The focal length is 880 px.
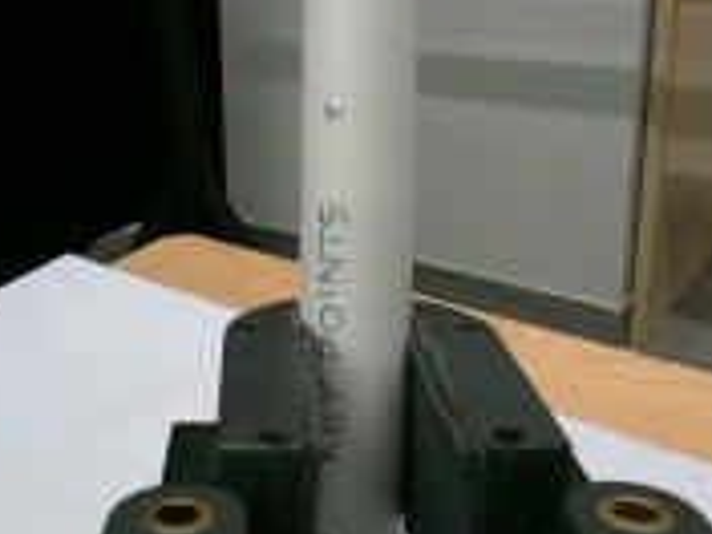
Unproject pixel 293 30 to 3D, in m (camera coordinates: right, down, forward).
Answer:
(-0.125, -0.454, 1.717)

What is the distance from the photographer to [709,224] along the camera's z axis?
5.818ft

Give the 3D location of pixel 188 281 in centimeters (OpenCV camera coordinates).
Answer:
(-11.6, 1.0, 59.7)

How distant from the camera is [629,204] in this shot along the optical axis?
4.880 feet

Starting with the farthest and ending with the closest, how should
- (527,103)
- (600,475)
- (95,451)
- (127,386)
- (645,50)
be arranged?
1. (527,103)
2. (645,50)
3. (127,386)
4. (95,451)
5. (600,475)

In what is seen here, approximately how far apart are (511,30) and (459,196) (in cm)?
31.2

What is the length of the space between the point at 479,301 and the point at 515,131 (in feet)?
1.127

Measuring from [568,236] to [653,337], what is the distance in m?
0.239

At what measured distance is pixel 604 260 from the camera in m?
1.550

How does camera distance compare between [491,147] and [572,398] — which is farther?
[491,147]

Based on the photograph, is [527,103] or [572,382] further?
[527,103]

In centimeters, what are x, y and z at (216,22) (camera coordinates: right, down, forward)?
(-28.8, -49.7, 180.1)

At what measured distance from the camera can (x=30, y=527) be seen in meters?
0.353

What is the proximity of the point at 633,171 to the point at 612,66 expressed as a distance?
0.170 meters

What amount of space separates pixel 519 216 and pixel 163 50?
0.678 meters

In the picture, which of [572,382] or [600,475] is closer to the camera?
[600,475]

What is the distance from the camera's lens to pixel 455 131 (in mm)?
1608

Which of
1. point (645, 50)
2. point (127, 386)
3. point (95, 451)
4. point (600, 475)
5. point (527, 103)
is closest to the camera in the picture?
point (600, 475)

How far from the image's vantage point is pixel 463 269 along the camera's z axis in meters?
1.709

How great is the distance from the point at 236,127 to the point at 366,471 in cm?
183.5

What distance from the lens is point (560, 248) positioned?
158.3 cm

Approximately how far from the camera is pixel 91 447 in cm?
40.2

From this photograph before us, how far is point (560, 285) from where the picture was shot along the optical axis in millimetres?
1613
